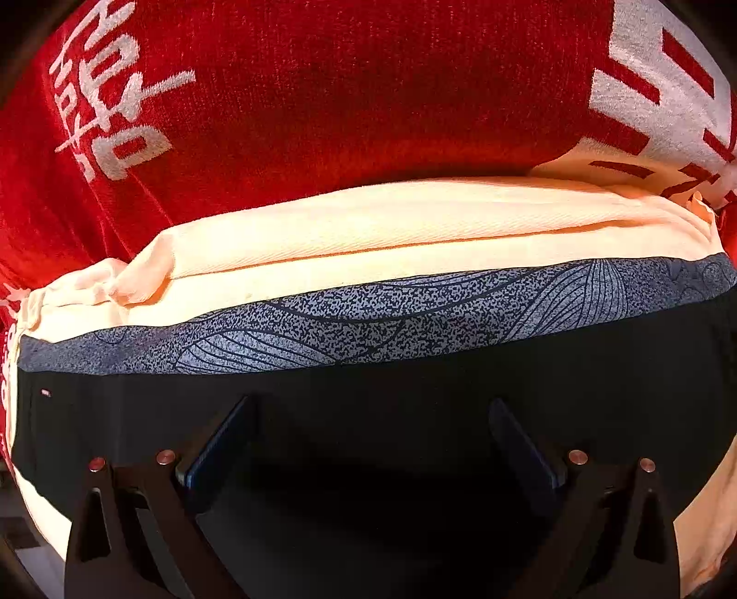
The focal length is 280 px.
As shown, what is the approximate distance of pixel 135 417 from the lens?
0.122 metres

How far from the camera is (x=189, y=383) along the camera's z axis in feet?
0.432

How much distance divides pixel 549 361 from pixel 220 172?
177 mm

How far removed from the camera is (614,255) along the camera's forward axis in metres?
0.117

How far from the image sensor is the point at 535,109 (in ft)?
0.253

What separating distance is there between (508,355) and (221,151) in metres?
0.157

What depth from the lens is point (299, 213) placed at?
0.135 m

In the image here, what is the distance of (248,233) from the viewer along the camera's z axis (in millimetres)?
136

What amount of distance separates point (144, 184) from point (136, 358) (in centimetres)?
11.1

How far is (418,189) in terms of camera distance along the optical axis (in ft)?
0.429

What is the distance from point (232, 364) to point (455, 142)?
14.8cm

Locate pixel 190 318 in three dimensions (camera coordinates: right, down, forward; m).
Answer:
(-0.103, 0.002, 0.140)

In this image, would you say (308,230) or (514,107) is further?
(308,230)

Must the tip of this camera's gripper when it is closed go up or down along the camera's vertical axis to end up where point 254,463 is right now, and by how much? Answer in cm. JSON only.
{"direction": "down", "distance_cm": 3.2}

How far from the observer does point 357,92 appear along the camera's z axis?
7.8 centimetres

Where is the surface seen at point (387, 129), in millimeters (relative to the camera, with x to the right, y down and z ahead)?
(6, -74, 96)

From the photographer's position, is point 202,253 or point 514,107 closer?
point 514,107

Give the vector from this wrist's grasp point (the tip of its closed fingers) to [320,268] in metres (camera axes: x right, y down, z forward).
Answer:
(-0.024, -0.057, 0.002)

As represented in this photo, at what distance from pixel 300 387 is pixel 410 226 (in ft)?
0.294

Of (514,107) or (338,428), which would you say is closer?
(514,107)

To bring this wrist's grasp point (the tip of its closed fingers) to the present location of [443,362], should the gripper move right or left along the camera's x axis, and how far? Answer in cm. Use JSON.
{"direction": "right", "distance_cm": 3.3}

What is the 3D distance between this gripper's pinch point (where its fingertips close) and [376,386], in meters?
0.009

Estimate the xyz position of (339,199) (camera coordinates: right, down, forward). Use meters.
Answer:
(-0.016, -0.058, 0.135)

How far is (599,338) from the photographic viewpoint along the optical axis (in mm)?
115

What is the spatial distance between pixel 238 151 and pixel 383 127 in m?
0.061
